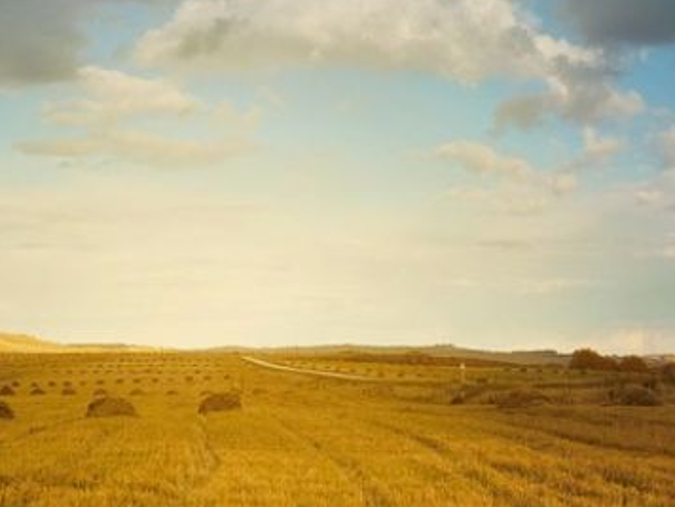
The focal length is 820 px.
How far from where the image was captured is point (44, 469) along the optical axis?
17008 mm

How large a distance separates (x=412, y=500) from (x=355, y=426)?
58.5 ft

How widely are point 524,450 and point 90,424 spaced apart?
1759 centimetres

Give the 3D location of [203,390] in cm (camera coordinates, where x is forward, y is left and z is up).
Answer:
(6777, 1154, -1182)

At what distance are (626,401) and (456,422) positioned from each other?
21.2 m

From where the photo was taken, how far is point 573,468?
19.3 meters

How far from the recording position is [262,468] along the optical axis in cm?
1852

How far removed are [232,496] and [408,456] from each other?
798 centimetres

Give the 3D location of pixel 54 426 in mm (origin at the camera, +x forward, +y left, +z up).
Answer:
(31116, 11385, -7000)

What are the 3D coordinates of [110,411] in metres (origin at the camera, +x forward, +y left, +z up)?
(37.45, 10.86, -7.62)

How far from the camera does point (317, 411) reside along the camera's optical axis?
4115 centimetres

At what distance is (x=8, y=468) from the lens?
56.5 feet

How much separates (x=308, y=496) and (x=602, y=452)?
11.9m

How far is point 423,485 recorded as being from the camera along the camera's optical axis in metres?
16.0

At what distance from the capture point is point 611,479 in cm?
1755

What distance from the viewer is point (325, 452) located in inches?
871

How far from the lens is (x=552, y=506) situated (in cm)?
1364

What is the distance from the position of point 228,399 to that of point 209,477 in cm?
2729
